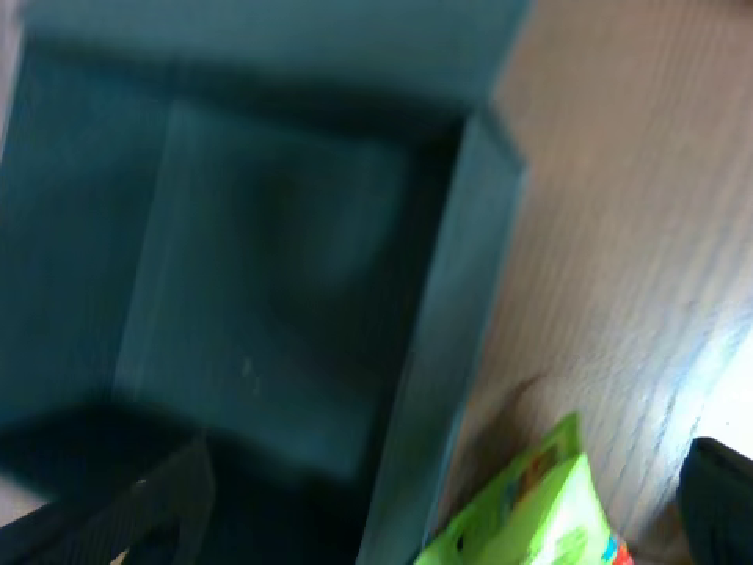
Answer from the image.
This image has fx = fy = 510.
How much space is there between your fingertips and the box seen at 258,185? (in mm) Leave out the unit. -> 207
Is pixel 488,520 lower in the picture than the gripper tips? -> yes
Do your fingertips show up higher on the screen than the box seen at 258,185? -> no
